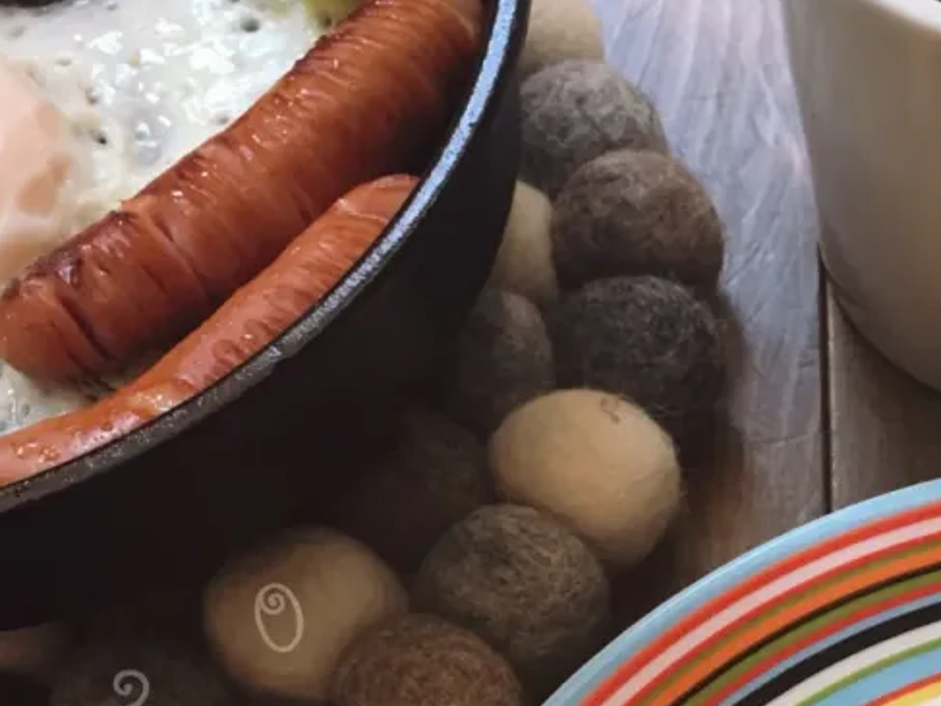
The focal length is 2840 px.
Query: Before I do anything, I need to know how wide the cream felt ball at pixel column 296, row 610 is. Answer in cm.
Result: 2.3 cm.
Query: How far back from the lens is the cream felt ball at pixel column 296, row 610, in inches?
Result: 13.1 in.
